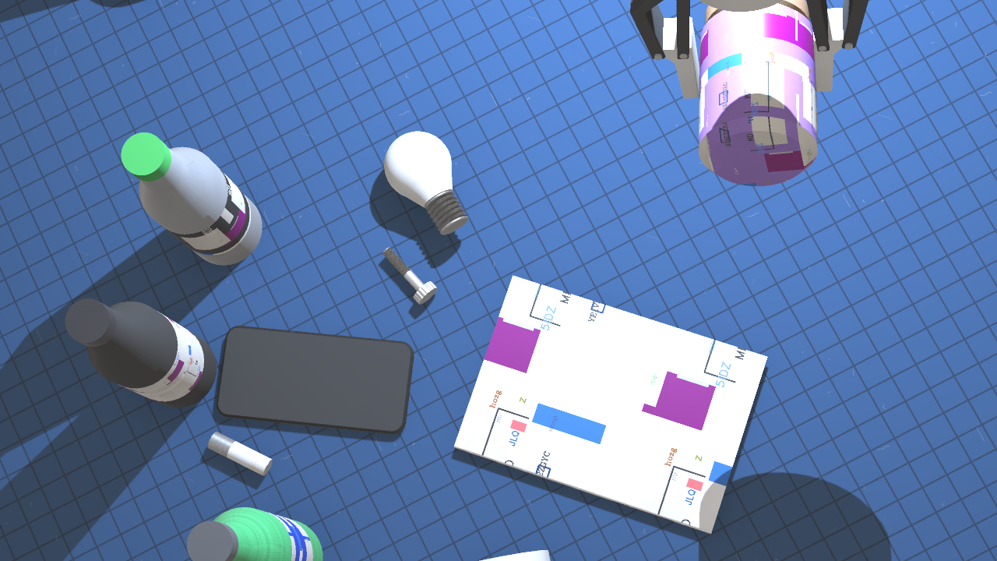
Estimate the distance between the camera and the phone @ [315, 379]. (in m) Leave out the unit. -> 1.41
How far from the camera would you say the bolt @ [411, 278] is? (in m) Leave out the unit. -> 1.41
distance from camera to the bottle @ [143, 351]? (in m) Leave out the unit. -> 1.26
Report the point-to-point distance between the phone @ [315, 379] and the bolt @ [411, 278]. (in m) Leave out the unit. -> 0.11
i need the depth for the point at [333, 391]
(in m) Leave out the unit. -> 1.40
distance from the point at [177, 554] to the bottle @ [143, 351]? (in m) Leave out the unit. -> 0.21
how far between the point at [551, 297] and the point at [653, 210]
(in m) Leave out the unit. -> 0.11
How far away from the viewer does the jar @ [758, 93] sit? (in m) Leave out the unit. -> 1.06
